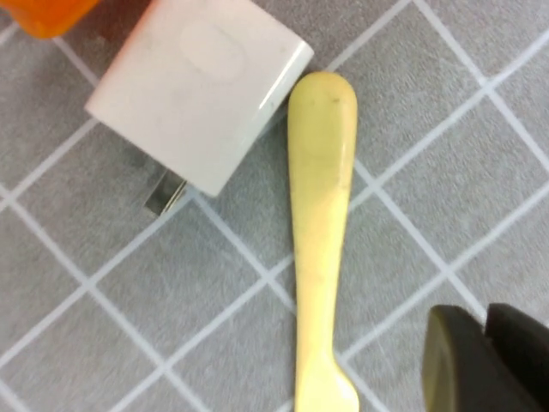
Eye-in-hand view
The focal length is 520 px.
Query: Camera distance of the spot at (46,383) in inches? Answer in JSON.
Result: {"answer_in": 7.1}
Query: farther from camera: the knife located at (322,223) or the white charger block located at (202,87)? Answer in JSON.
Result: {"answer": "knife"}
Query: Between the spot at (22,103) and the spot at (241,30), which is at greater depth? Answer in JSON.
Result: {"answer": "spot at (22,103)"}
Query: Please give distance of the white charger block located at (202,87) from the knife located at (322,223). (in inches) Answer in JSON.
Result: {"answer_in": 2.3}
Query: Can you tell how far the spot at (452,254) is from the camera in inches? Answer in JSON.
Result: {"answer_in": 7.0}
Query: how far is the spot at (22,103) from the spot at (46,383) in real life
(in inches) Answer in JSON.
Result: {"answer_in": 3.7}
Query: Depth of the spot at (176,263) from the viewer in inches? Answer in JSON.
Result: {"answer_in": 7.0}
